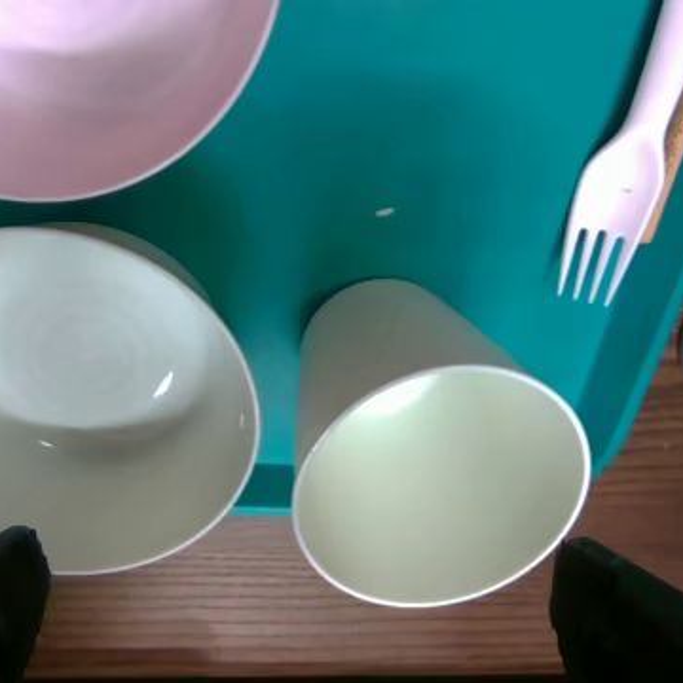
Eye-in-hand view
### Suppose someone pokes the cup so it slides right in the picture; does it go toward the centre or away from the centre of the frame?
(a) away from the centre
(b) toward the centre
(a)

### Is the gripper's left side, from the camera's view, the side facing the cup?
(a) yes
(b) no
(b)

